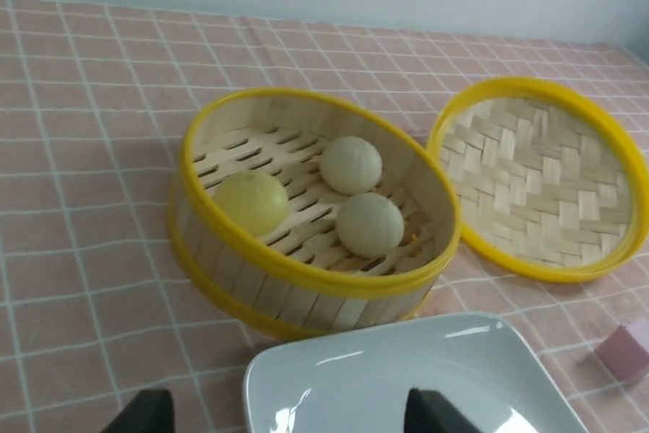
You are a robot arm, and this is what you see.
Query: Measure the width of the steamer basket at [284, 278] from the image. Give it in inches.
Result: Maybe 7.7 inches.
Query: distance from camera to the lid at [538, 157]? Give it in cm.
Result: Roughly 65.8 centimetres from the viewpoint.
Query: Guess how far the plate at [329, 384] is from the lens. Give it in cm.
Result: It's roughly 42.6 centimetres from the lens.
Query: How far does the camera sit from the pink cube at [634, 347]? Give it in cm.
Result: 50.7 centimetres.
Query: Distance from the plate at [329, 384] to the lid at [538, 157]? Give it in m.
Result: ~0.377 metres
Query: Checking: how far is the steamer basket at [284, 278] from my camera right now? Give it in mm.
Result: Estimated at 414 millimetres.
